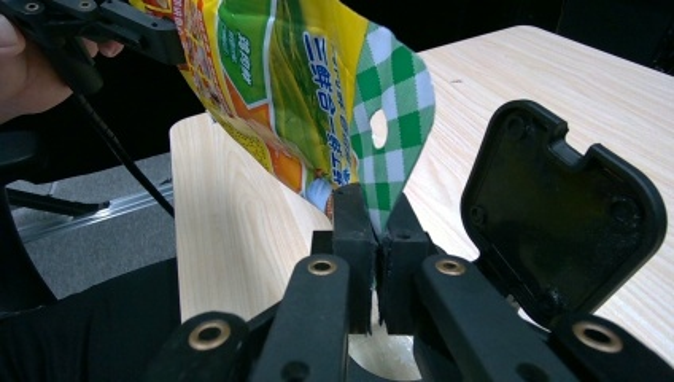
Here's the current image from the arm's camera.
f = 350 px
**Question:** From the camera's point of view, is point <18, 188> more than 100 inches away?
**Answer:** nope

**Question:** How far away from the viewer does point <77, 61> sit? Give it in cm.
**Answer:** 23.5 centimetres

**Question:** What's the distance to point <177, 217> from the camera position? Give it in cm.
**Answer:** 33.8 centimetres

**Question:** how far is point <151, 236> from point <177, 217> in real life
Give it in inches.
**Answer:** 37.1 inches

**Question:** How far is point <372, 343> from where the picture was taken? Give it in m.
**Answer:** 0.230 metres

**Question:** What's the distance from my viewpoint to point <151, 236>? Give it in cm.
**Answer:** 115.1 centimetres

